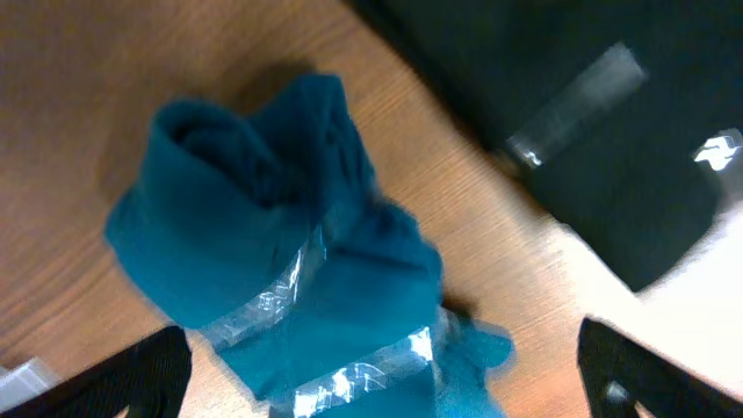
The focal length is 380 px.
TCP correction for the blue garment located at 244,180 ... left 2 inches / up 1 inch
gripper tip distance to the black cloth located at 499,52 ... 5 inches
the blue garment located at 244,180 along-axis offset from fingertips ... 2 inches
